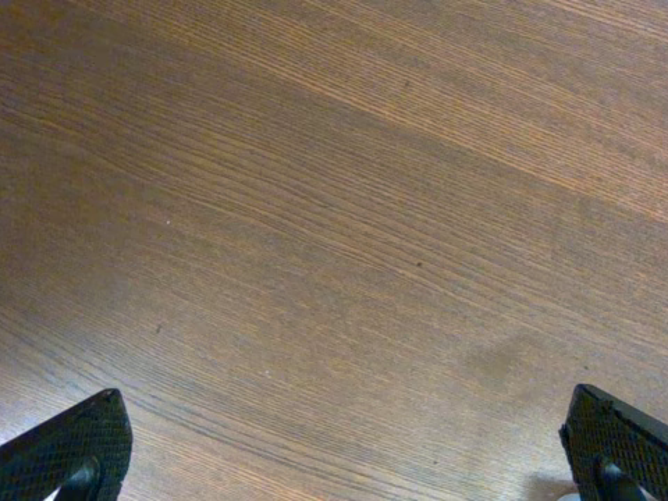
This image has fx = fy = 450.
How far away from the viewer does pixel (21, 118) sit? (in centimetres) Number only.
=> 35.3
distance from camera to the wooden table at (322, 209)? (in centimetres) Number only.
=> 33.7
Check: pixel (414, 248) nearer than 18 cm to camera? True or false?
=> false
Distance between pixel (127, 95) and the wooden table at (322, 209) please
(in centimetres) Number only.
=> 17.2
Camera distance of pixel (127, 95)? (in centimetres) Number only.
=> 34.7
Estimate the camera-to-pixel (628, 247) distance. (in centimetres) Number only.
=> 32.2
